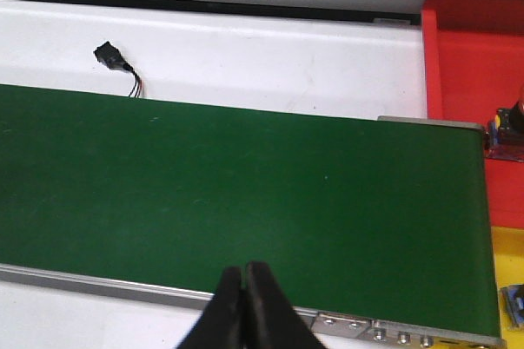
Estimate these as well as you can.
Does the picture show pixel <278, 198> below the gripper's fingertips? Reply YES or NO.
NO
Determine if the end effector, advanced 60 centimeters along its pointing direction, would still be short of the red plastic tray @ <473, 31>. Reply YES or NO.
NO
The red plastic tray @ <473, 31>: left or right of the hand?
right
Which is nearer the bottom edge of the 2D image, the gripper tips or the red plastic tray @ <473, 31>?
the gripper tips
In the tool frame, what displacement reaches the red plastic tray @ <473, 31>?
23.3 centimeters to the right, 6.0 centimeters up, 37.9 centimeters forward
